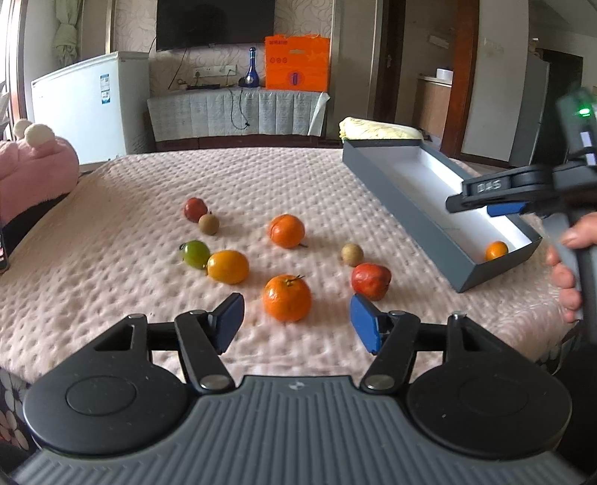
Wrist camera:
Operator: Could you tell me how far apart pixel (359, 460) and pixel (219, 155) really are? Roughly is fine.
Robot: 24 inches
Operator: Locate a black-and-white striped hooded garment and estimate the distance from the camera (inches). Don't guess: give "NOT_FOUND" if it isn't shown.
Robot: NOT_FOUND
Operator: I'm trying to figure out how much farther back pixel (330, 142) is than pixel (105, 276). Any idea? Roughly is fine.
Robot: 76 inches
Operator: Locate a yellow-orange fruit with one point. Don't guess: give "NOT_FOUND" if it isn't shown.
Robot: (228, 266)
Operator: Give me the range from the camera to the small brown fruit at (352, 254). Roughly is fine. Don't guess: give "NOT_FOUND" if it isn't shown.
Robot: 11 inches
